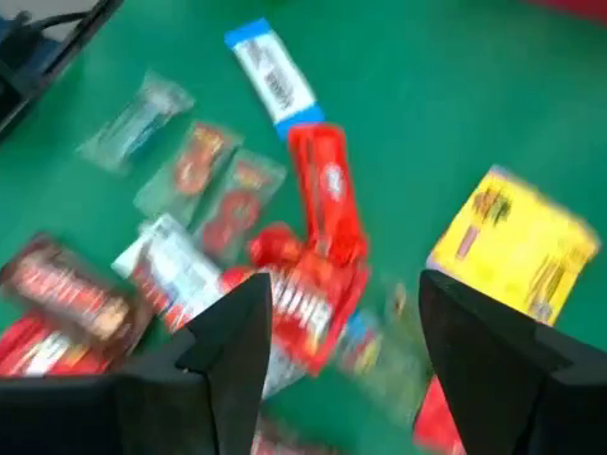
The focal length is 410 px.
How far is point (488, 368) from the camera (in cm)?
7.3
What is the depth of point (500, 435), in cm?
7.0
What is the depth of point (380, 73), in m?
0.292
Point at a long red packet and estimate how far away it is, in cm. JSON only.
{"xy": [328, 190], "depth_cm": 25.1}
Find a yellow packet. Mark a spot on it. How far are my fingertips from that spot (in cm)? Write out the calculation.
Where the fingertips would meet: at (343, 295), depth: about 10.9 cm
Yellow packet: at (512, 243), depth: about 24.6 cm
Forward = object depth - fingertip depth = 24.6 - 10.9 = 13.7 cm
Right of the fingertips: about 11.6 cm
Down from the fingertips: about -0.8 cm
Distance = sqrt(forward^2 + right^2 + down^2) = sqrt(13.7^2 + 11.6^2 + (-0.8)^2) = 18.0 cm
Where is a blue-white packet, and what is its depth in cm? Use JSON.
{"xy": [273, 76], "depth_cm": 28.3}
